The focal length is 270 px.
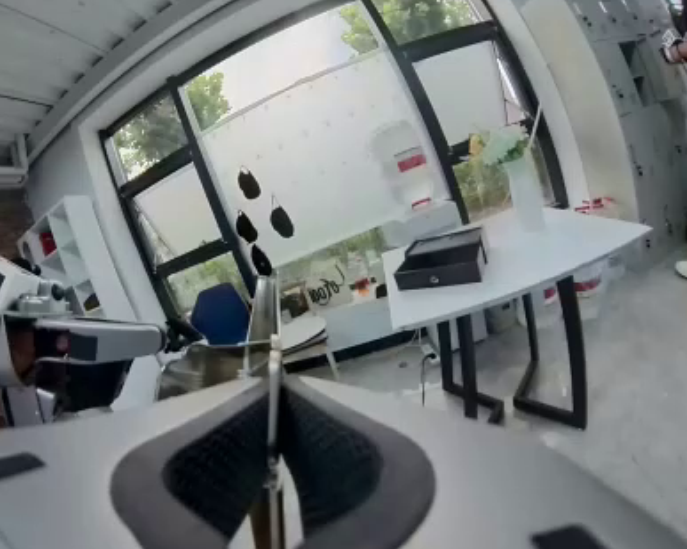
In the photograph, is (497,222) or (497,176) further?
(497,176)

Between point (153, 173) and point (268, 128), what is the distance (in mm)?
1120

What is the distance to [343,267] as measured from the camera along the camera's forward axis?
2007 mm

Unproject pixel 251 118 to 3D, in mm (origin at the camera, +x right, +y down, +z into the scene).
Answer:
(-681, -1228, 1783)

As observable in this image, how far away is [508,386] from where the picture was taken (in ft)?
4.01

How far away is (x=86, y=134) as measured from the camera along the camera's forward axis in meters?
1.49

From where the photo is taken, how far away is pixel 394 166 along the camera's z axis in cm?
136.7

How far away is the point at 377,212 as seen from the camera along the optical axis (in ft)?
6.62

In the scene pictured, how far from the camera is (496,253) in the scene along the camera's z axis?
804mm

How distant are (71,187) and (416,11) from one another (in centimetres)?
340.9

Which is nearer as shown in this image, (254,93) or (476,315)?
(476,315)

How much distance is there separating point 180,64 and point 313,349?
2.39 metres

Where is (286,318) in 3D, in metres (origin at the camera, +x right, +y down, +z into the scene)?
(-0.404, 0.330, 1.917)

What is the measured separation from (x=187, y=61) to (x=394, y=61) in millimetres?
1656

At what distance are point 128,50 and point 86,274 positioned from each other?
5.987ft

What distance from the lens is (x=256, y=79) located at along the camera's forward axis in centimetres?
170.2

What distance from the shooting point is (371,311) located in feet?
6.03

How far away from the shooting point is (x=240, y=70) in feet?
5.48

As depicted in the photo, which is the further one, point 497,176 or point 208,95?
point 497,176

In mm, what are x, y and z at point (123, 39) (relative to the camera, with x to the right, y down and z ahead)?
(-1601, -1820, 1127)

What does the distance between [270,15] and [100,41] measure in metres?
1.38
